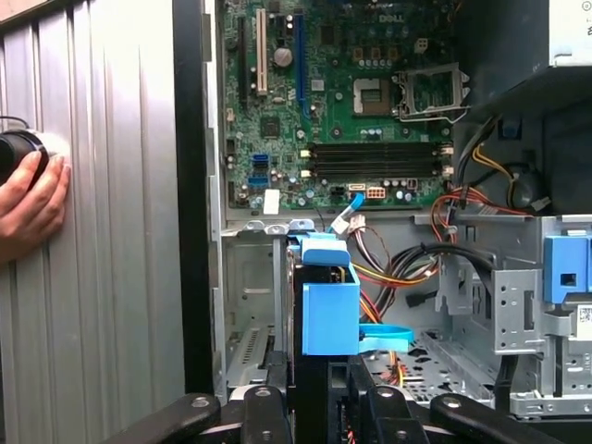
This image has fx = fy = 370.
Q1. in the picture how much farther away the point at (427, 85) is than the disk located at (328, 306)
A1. About 26.4 cm

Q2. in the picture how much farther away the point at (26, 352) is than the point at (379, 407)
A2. About 31.7 cm

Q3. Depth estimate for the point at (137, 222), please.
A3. About 41.7 cm

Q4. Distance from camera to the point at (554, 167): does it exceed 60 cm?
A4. No

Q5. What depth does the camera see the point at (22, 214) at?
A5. About 36.7 cm

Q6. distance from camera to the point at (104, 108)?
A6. About 41.1 cm

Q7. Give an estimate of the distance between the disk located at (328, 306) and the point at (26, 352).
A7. About 45.5 cm

